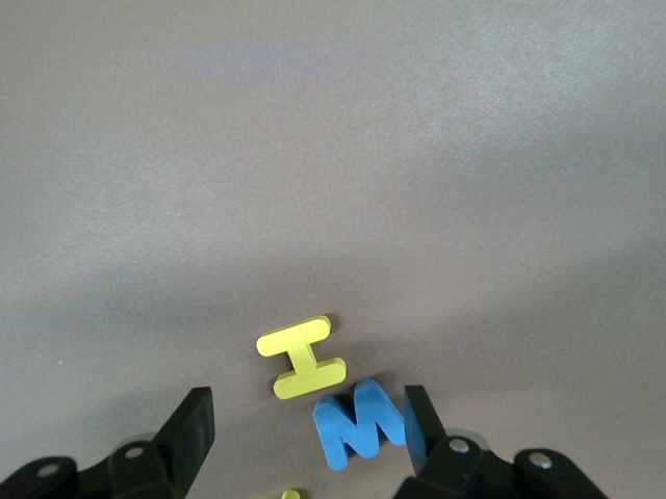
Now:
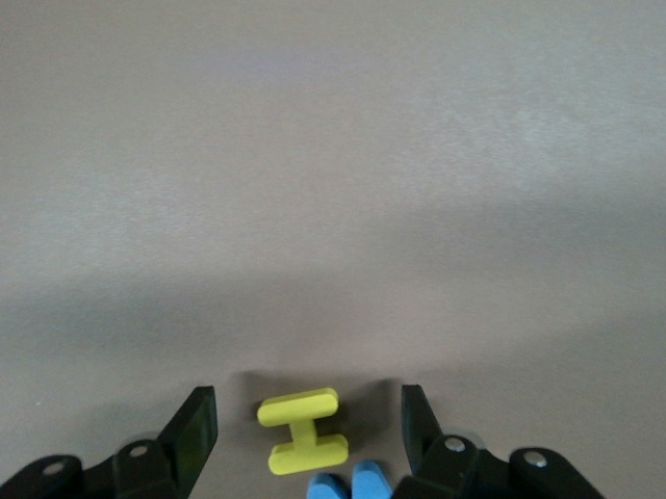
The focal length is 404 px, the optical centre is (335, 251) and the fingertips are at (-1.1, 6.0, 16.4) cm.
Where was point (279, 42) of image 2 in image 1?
out of view
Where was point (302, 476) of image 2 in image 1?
[306, 401]
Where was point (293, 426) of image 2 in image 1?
[292, 353]
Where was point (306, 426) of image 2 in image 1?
[304, 351]
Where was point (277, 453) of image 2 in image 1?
[280, 380]
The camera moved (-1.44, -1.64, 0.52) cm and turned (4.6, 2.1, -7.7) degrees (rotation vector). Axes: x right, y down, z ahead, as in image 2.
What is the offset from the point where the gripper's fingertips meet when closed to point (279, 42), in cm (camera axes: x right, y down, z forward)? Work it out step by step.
In image 1: out of view, so can't triangulate
Depth by eye ≈ 15.7 cm
Right of the camera = (x − centre x) × depth ÷ focal length = (279 − 335) × 15.7 ÷ 404 = -2.2 cm
Down from the camera = (y − centre y) × depth ÷ focal length = (42 − 251) × 15.7 ÷ 404 = -8.1 cm
Offset = (right, down, depth) − fingertips = (-2.2, -8.1, 15.7) − (-1.1, 6.0, 16.4) = (-1.1, -14.1, -0.7) cm
Between the fingers? no
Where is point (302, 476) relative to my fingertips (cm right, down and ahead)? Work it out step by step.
In image 1: (306, 401)
Lens distortion: small
Without the rotation = (306, 401) rotated by (-4.6, -2.1, 7.7) degrees = (267, 433)
Shift in y = 433 − 476 = -43 px
Pixels from centre = 433 − 251 = 182 px
Depth = (focal length × move down − pixels from centre × move ahead) ÷ shift = (404 × (-1.64) − 182 × 0.52) ÷ (-43) = (-662.56 − 94.64) ÷ (-43) = -757.2 ÷ (-43) = 17.6 cm
Right of the camera = (x − centre x) × depth ÷ focal length = (302 − 335) × 17.6 ÷ 404 = -1.4 cm
Down from the camera = (y − centre y) × depth ÷ focal length = (476 − 251) × 17.6 ÷ 404 = 9.8 cm
Offset = (right, down, depth) − fingertips = (-1.4, 9.8, 17.6) − (-1.1, 6.0, 16.4) = (-0.3, 3.8, 1.2) cm
Between the fingers? no
